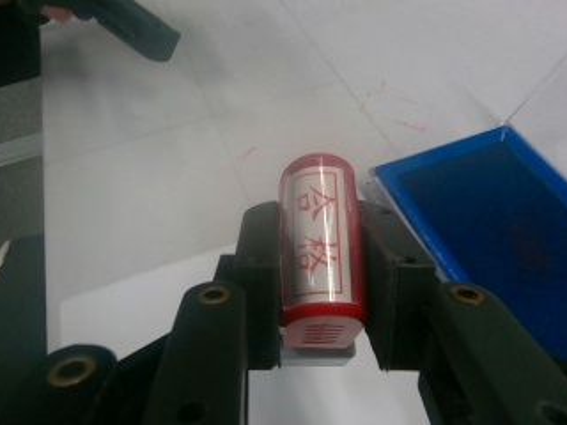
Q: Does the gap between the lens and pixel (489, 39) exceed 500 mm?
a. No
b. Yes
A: a
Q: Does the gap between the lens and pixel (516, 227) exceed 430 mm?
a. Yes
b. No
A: b
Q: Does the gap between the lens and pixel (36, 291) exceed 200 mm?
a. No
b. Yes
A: b
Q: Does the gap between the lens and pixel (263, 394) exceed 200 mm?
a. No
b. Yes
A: a
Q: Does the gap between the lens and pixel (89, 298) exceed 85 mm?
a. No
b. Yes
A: b
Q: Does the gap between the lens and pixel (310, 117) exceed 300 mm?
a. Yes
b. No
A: b
